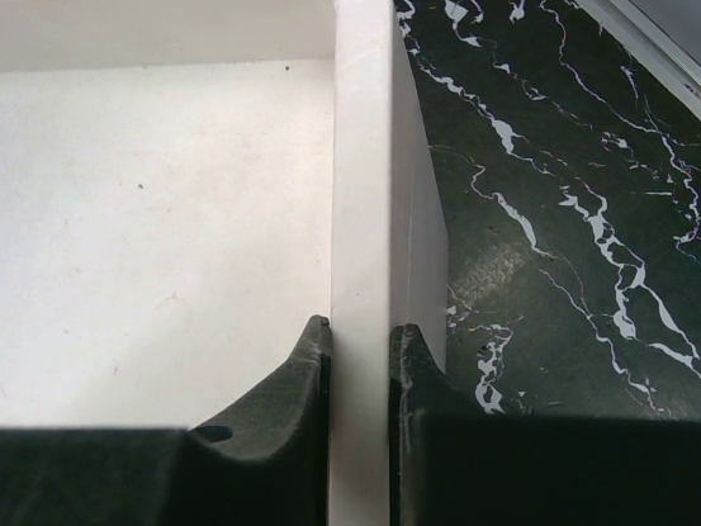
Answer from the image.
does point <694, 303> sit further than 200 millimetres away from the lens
yes

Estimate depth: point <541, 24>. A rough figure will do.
42 centimetres

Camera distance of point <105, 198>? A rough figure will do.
19 centimetres

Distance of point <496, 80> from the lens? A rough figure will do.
41 centimetres

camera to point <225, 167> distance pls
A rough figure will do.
19 centimetres

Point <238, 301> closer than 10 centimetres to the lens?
no

